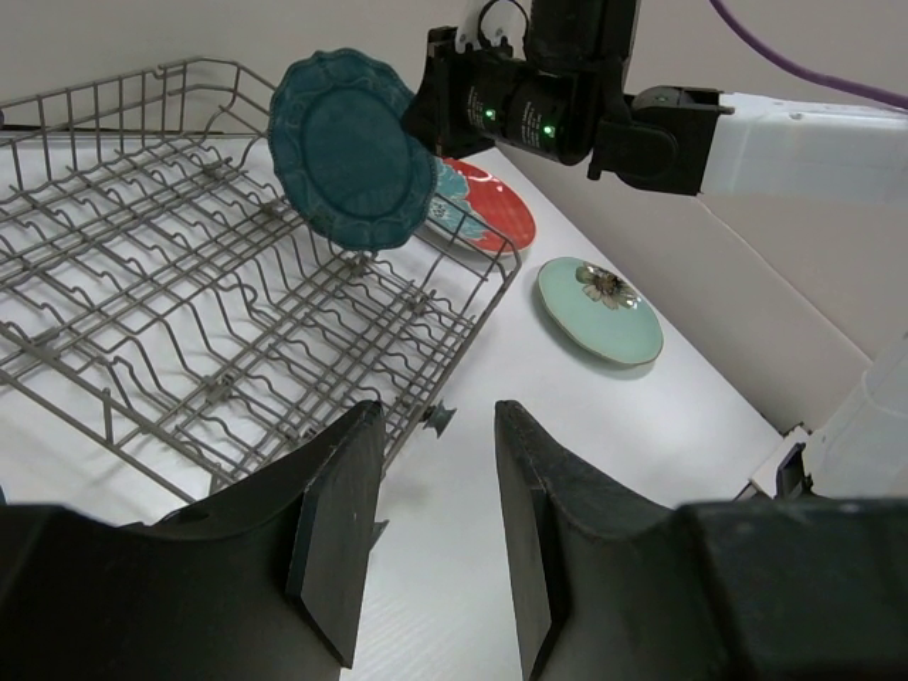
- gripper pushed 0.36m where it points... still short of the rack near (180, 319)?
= Nope.
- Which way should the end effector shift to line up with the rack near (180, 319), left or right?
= left
